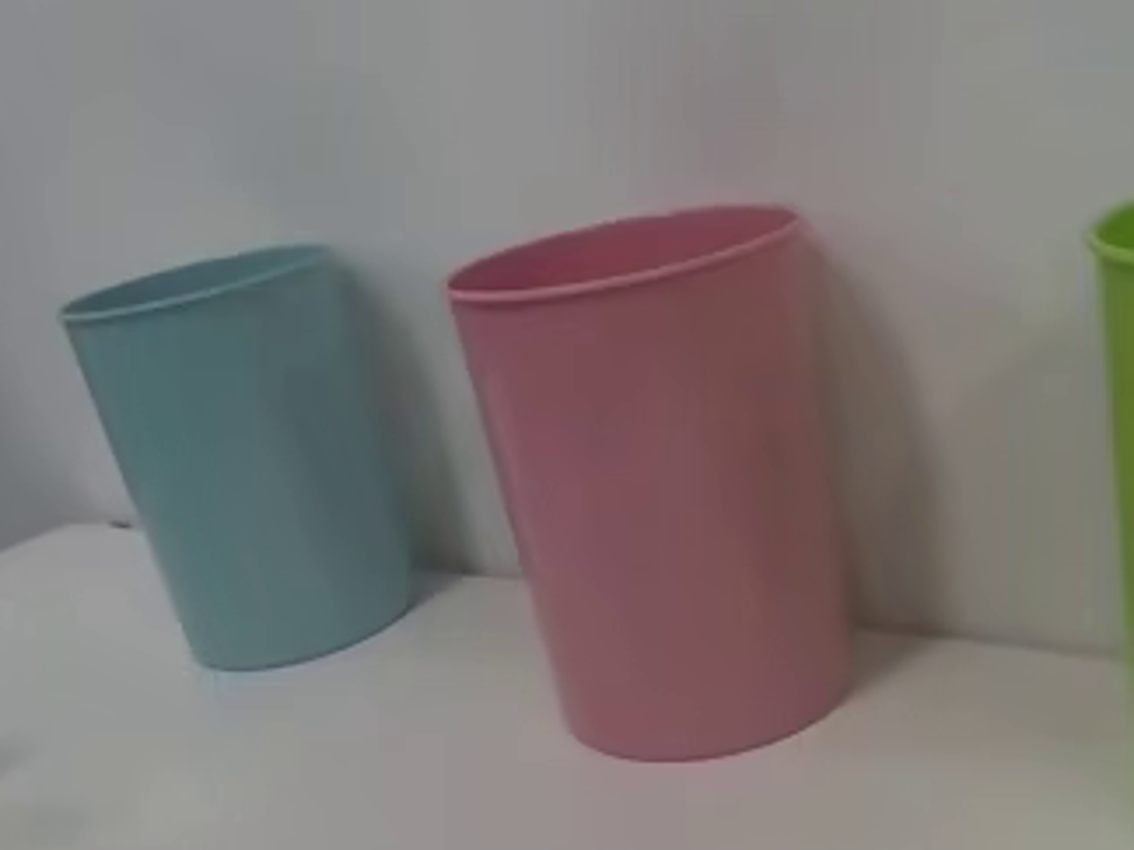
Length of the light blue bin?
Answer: 25.7 centimeters.
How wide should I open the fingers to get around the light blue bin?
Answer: 14.2 centimeters.
